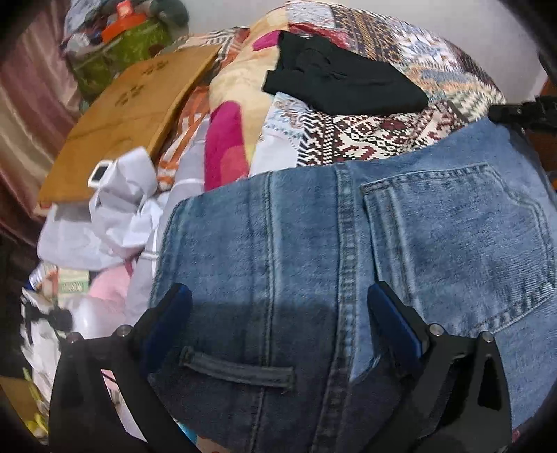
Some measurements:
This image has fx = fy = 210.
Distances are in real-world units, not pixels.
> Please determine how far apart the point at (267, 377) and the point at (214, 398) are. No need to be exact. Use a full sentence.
The distance from the point at (267, 377) to the point at (214, 398) is 3 centimetres.
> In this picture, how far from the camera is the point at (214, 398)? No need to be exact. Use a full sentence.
From where the picture was taken, the point at (214, 398) is about 7 centimetres away.
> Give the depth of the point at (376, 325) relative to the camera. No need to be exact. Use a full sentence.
In this image, the depth of the point at (376, 325) is roughly 9 centimetres.
